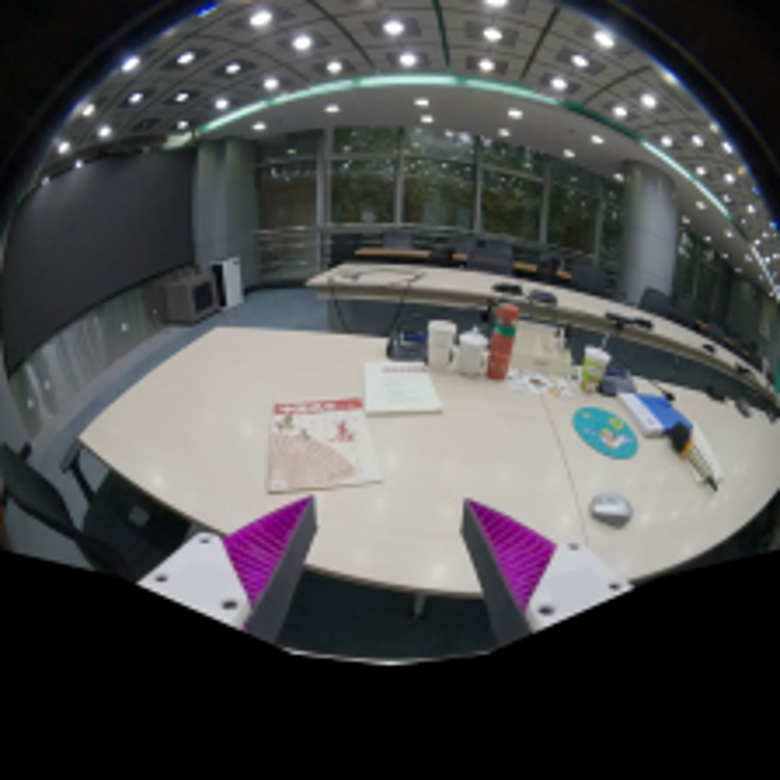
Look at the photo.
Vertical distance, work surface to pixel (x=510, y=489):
0 in.
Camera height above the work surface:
16 in.
